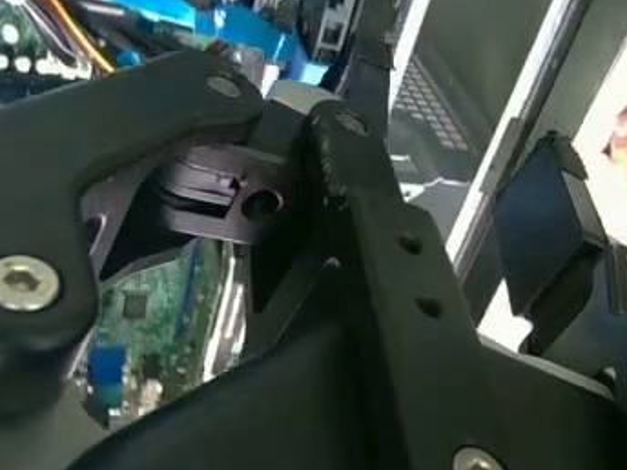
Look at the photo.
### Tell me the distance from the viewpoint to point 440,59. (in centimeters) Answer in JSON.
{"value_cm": 33.9}

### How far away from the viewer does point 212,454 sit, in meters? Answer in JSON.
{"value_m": 0.065}

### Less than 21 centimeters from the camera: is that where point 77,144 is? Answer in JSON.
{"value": true}

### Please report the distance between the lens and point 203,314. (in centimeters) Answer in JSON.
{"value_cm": 40.7}

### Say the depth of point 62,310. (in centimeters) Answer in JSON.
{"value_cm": 6.7}

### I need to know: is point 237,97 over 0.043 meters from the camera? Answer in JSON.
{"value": true}

